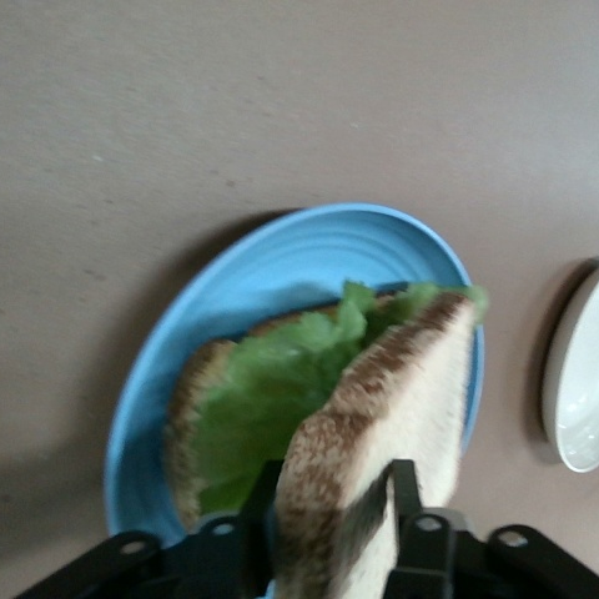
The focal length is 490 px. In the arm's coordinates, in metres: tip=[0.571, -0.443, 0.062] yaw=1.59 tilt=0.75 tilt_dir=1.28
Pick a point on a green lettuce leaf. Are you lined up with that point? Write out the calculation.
Green lettuce leaf: pixel (263, 407)
Going straight down, the gripper lands at: (341, 487)
Error right in the picture ≈ -0.007 m
Error up in the picture ≈ 0.019 m
Picture right, in the arm's axes = (cos(yaw), sin(yaw)) = (cos(1.59), sin(1.59)) = (-0.019, 1.000)
Picture up, in the arm's axes = (-sin(yaw), cos(yaw)) = (-1.000, -0.019)
Move = error right × picture right + error up × picture up = -0.007 × (-0.019, 1.000) + 0.019 × (-1.000, -0.019) = (-0.019, -0.007) m
New position = tip + move = (0.571, -0.443) + (-0.019, -0.007) = (0.552, -0.450) m
Distance to move = √((-0.019)² + (-0.007)²) = 0.02025 m
Lined up (within 0.02 m)? 0.02025 ≥ 0.02, so no
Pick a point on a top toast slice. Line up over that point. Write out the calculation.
Top toast slice: pixel (399, 399)
Going straight down, the gripper lands at: (341, 487)
Error right in the picture ≈ 0.013 m
Error up in the picture ≈ 0.035 m
Picture right, in the arm's axes = (cos(yaw), sin(yaw)) = (cos(1.59), sin(1.59)) = (-0.019, 1.000)
Picture up, in the arm's axes = (-sin(yaw), cos(yaw)) = (-1.000, -0.019)
Move = error right × picture right + error up × picture up = 0.013 × (-0.019, 1.000) + 0.035 × (-1.000, -0.019) = (-0.035, 0.012) m
New position = tip + move = (0.571, -0.443) + (-0.035, 0.012) = (0.536, -0.431) m
Distance to move = √((-0.035)² + 0.012²) = 0.037 m
Lined up already (within 0.02 m)? 0.037 ≥ 0.02, so no
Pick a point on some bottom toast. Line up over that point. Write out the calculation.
Bottom toast: pixel (185, 407)
Going straight down, the gripper lands at: (341, 487)
Error right in the picture ≈ -0.031 m
Error up in the picture ≈ 0.022 m
Picture right, in the arm's axes = (cos(yaw), sin(yaw)) = (cos(1.59), sin(1.59)) = (-0.019, 1.000)
Picture up, in the arm's axes = (-sin(yaw), cos(yaw)) = (-1.000, -0.019)
Move = error right × picture right + error up × picture up = -0.031 × (-0.019, 1.000) + 0.022 × (-1.000, -0.019) = (-0.021, -0.031) m
New position = tip + move = (0.571, -0.443) + (-0.021, -0.031) = (0.550, -0.474) m
Distance to move = √((-0.021)² + (-0.031)²) = 0.037 m
Lined up already (within 0.02 m)? 0.037 ≥ 0.02, so no
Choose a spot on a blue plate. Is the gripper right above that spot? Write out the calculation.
Blue plate: pixel (282, 262)
Going straight down, the gripper lands at: (341, 487)
Error right in the picture ≈ 0.021 m (as if seen from straight overhead; perspective puts the point's pixel left of the landing spot)
Error up in the picture ≈ 0.066 m
Picture right, in the arm's axes = (cos(yaw), sin(yaw)) = (cos(1.59), sin(1.59)) = (-0.019, 1.000)
Picture up, in the arm's axes = (-sin(yaw), cos(yaw)) = (-1.000, -0.019)
Move = error right × picture right + error up × picture up = 0.021 × (-0.019, 1.000) + 0.066 × (-1.000, -0.019) = (-0.066, 0.020) m
New position = tip + move = (0.571, -0.443) + (-0.066, 0.020) = (0.505, -0.423) m
Distance to move = √((-0.066)² + 0.020²) = 0.069 m
Lined up (within 0.02 m)? 0.069 ≥ 0.02, so no
